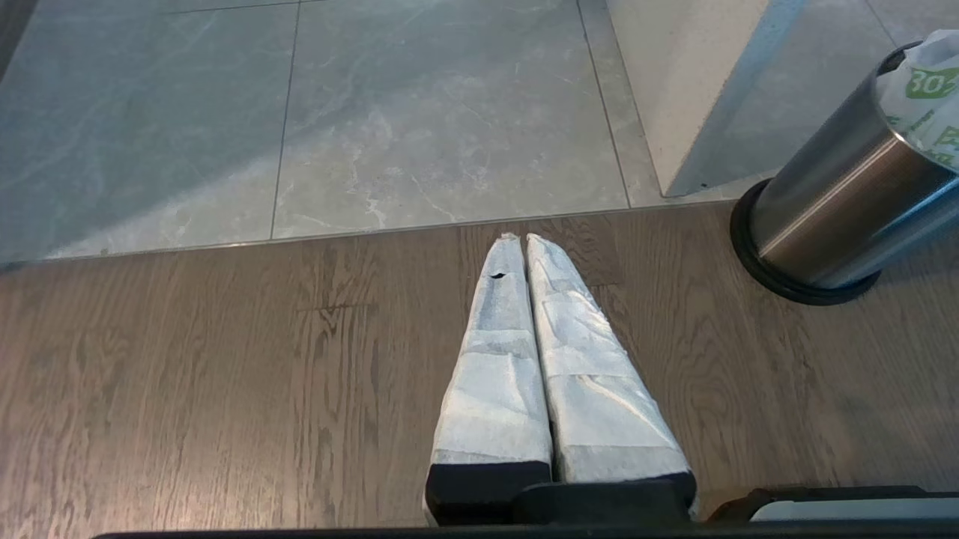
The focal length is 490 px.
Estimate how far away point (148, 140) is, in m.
0.91
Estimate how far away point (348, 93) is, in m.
0.95
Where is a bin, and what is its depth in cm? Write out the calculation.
Location: (857, 201)
Opposite edges: (812, 136), (918, 245)
Apparent span = sqrt((918 - 812)**2 + (245 - 136)**2) = 152 px
Real span ~ 18.1 cm
Depth = focal length * real span / apparent span = 490 * 18.1 / 152 = 58.3 cm
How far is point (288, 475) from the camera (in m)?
0.66
